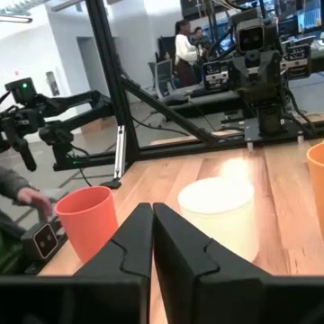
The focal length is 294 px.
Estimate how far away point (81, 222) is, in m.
0.361
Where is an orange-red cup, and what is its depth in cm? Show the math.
Position in the image: (86, 221)
Edges: (66, 233), (114, 208)
Span in pixels = √((114 − 66)² + (233 − 208)²) = 54 px
Actual span ≈ 7.0 cm
Depth = focal length × actual span ÷ span in pixels = 294 × 7.0 ÷ 54 = 38.1 cm
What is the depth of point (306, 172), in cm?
51.5
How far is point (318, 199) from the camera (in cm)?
30.1
